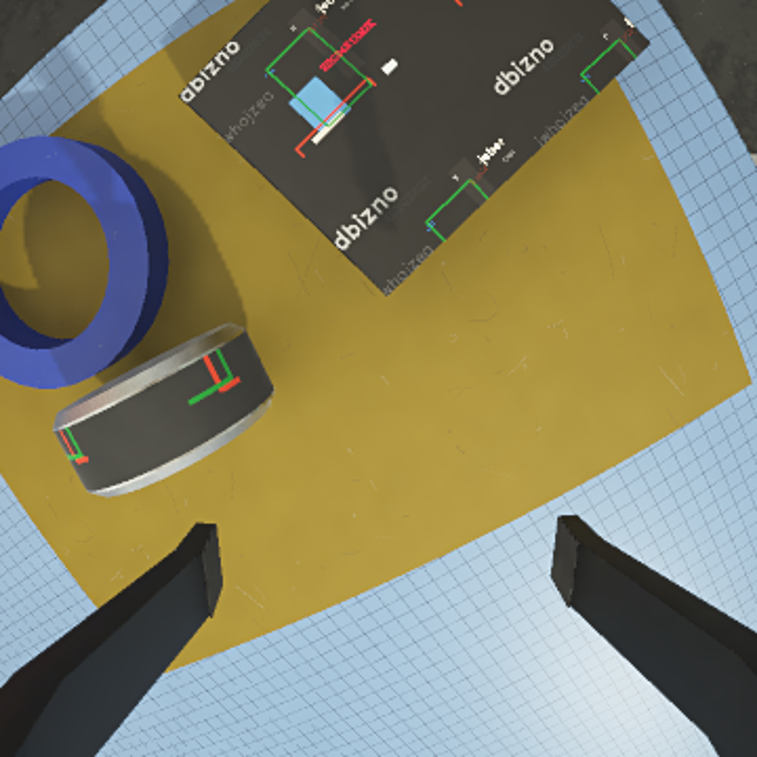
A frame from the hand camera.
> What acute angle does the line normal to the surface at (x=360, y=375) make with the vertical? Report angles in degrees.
around 0°
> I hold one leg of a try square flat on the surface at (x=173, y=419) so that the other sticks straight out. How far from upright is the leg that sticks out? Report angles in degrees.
around 28°
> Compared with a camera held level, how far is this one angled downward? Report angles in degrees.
around 75°
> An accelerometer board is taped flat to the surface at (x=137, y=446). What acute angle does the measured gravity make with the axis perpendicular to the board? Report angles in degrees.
around 7°
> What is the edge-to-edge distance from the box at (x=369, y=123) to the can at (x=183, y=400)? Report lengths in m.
around 0.05 m
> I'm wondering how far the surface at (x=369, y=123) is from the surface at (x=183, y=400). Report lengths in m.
around 0.12 m
